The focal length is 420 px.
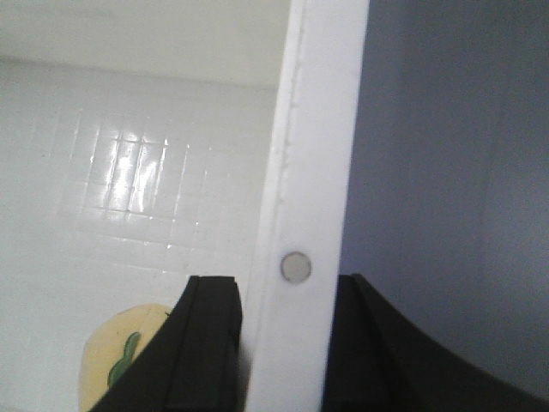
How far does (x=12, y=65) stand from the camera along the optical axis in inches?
13.51

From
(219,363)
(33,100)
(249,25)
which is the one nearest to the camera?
(219,363)

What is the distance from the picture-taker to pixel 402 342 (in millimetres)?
80

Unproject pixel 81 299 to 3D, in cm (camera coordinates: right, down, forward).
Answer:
(-13.8, 7.7, 30.9)

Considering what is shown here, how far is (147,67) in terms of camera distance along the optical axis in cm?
31.8

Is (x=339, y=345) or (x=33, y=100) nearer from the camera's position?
(x=339, y=345)

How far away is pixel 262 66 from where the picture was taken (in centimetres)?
29.3

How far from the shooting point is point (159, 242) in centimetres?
31.2

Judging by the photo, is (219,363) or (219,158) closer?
(219,363)

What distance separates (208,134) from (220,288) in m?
0.230

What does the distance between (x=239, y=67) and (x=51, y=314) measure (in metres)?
0.222

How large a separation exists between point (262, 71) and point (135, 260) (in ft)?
0.536

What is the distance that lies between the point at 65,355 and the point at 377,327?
0.949 feet

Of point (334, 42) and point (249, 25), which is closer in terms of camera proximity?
point (334, 42)

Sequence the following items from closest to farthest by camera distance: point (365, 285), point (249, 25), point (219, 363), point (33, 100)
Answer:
point (219, 363) < point (365, 285) < point (249, 25) < point (33, 100)

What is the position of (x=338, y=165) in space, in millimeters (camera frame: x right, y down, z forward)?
(13, -5, 83)

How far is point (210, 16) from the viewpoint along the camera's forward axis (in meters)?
0.270

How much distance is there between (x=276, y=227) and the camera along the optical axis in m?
0.079

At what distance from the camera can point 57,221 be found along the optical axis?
32.4 cm

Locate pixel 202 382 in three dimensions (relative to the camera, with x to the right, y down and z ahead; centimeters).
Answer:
(-1.2, 3.2, 7.3)

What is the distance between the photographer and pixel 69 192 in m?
0.327

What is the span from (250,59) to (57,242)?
0.643ft

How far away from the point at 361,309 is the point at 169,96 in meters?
0.269
